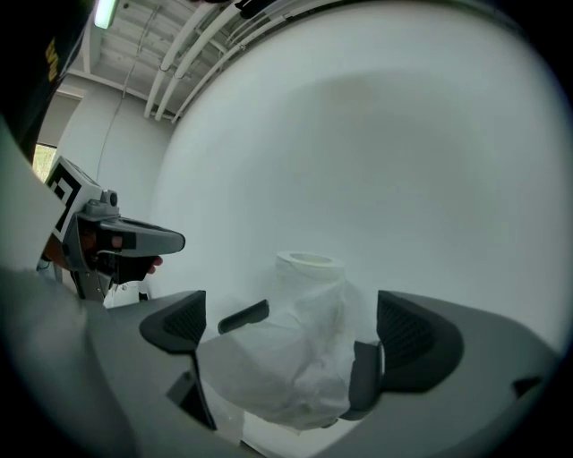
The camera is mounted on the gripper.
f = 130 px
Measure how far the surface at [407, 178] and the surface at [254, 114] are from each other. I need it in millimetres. ~362 millimetres
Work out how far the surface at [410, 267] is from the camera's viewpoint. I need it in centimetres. I'd estimate 11.4 centimetres.
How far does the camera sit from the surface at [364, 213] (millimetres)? It's 147 millimetres away.
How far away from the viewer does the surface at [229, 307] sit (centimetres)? Maybe 25.1 centimetres.
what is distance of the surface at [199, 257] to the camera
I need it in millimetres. Its depth is about 339 millimetres.
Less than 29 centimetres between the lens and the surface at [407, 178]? Yes.
